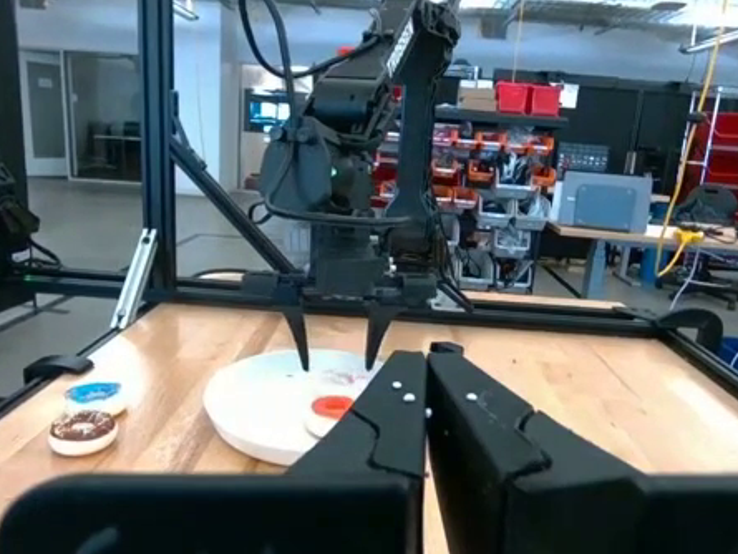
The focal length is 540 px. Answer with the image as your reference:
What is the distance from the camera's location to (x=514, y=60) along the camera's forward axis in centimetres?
476.0

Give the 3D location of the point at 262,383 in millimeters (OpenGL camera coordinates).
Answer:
(-104, -105, -526)

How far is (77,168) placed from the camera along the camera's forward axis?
484.2cm

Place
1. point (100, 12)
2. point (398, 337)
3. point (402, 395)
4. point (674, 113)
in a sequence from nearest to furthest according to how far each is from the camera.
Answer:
point (402, 395), point (398, 337), point (674, 113), point (100, 12)

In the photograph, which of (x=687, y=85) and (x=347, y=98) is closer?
(x=347, y=98)

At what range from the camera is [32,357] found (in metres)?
2.420

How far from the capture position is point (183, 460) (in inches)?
16.44

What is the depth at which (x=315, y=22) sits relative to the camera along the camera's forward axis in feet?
15.627

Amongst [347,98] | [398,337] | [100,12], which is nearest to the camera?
[347,98]

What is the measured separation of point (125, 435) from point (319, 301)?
14.66 inches

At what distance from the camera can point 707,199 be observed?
9.657ft

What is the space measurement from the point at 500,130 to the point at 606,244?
0.770 metres

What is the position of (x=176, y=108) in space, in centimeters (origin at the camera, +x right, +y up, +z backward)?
(-26.6, 23.3, -73.7)

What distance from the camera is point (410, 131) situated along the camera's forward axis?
68.3 cm

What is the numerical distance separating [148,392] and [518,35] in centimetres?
502.4

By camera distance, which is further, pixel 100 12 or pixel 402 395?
pixel 100 12

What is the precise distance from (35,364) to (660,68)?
547.7 cm

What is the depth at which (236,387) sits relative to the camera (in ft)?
1.665

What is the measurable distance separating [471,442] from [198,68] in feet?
17.640

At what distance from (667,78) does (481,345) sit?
5.126 metres

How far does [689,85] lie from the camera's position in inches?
177.51

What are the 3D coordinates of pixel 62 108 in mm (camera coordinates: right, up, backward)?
(-2710, 1487, -4694)

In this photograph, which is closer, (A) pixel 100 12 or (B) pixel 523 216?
(B) pixel 523 216
